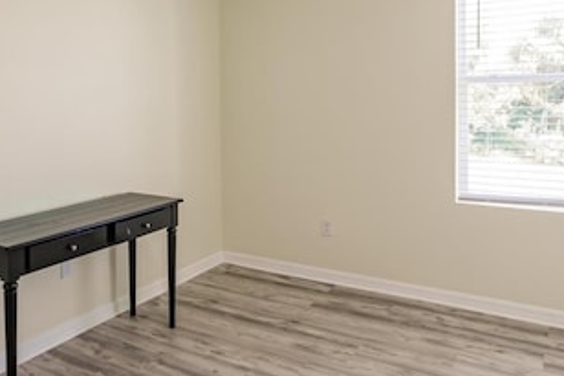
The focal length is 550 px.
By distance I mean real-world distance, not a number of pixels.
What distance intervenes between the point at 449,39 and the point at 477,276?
149 cm

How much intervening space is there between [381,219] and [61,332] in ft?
7.29

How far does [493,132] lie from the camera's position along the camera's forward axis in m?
3.72

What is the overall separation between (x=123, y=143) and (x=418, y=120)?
1.94 metres

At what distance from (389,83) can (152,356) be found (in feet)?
7.54

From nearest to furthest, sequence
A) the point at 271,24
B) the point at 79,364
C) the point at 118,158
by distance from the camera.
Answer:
the point at 79,364, the point at 118,158, the point at 271,24

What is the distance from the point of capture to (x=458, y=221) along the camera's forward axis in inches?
150

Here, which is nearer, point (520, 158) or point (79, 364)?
point (79, 364)

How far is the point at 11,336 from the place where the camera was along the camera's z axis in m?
2.23

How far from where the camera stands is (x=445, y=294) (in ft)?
12.9

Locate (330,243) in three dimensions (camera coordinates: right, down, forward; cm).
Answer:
(32, 38, 421)

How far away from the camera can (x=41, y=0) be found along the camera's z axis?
8.83 ft

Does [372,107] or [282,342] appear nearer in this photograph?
[282,342]

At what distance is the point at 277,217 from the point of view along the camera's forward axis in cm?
437

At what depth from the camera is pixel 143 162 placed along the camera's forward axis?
362cm

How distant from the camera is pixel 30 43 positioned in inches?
105

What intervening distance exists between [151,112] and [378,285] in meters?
1.96

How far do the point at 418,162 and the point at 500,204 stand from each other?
53 centimetres

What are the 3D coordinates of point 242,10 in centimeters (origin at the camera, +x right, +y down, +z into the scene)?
(-31, -141, 422)

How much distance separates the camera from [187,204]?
13.6 ft

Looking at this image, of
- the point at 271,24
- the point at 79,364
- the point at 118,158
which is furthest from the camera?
the point at 271,24

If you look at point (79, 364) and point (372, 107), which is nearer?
point (79, 364)

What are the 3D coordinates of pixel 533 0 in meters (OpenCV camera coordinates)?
(1.46, -1.13, 3.47)
